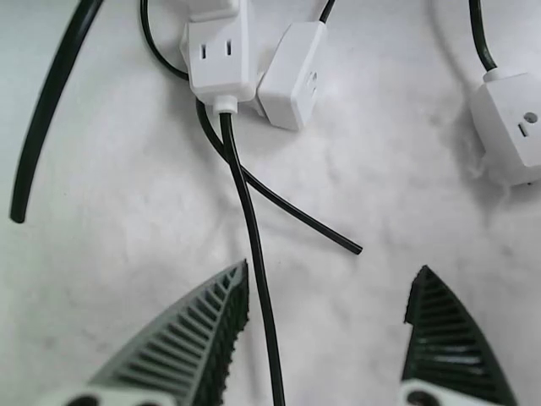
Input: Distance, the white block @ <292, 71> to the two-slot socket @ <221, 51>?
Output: around 3 cm
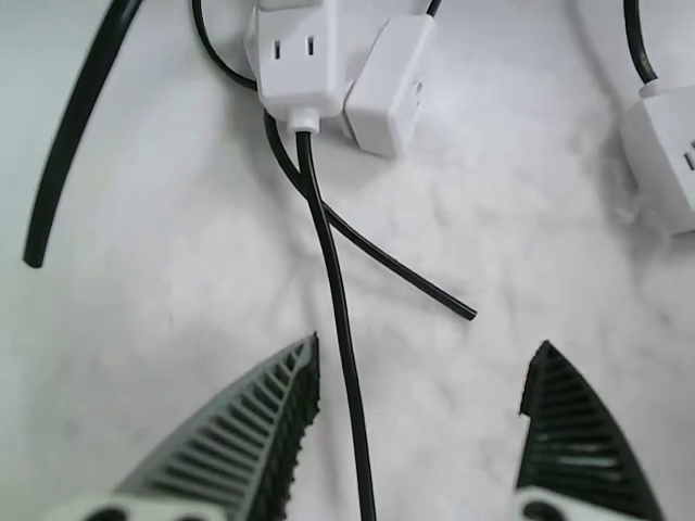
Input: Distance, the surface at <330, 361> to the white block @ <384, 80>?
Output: around 10 cm
